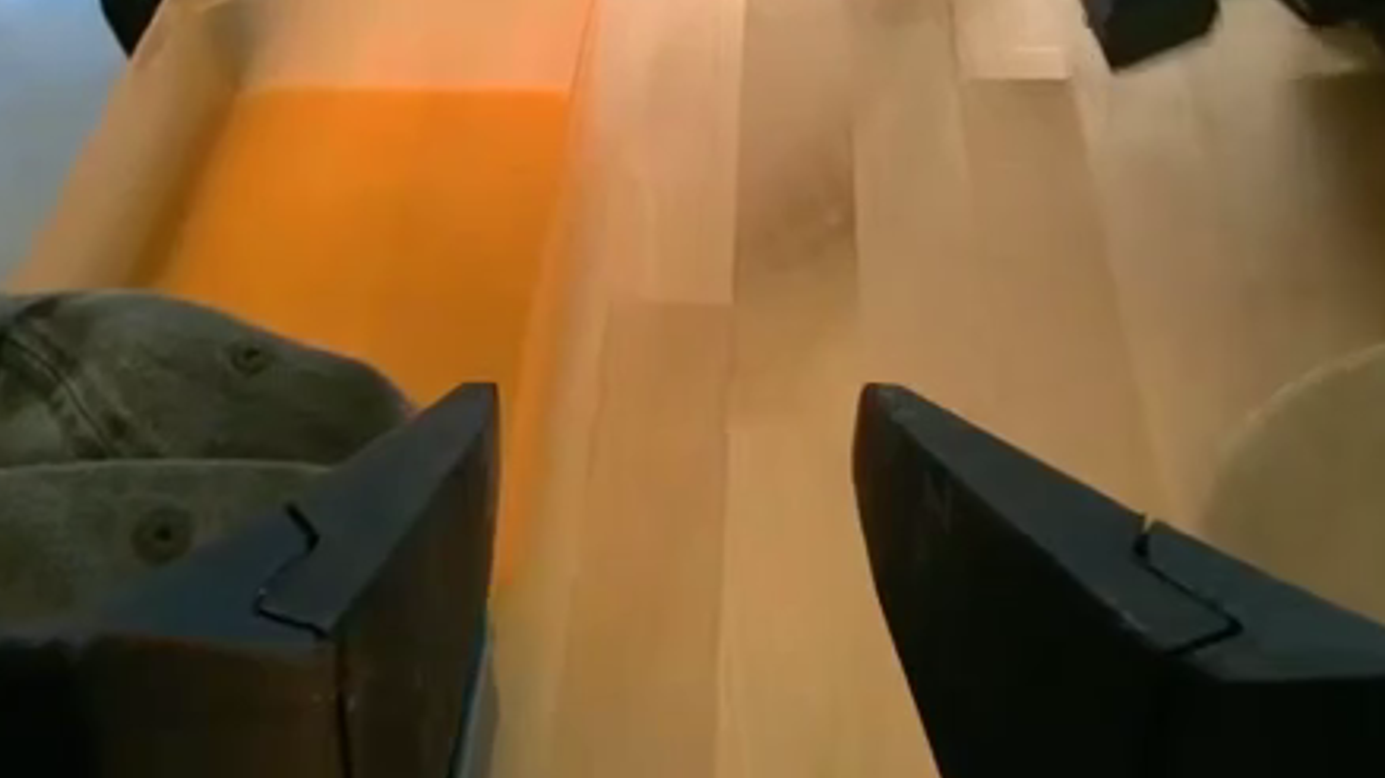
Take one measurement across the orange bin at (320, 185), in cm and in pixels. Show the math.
Actual size ≈ 19.6 cm
Edge pixels: (138, 59), (563, 283)
Size in pixels = √((563 − 138)² + (283 − 59)²) = 480 px
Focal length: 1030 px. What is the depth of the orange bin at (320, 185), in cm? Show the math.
Depth = focal length × actual size / size in pixels = 1030 × 19.6 / 480 = 42.1 cm
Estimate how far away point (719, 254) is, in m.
0.41
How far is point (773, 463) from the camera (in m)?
0.35
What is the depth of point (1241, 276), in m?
0.37
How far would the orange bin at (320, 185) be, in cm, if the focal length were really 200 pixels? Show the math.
Depth = focal length × actual size / size in pixels = 200 × 19.6 / 480 = 8.2 cm
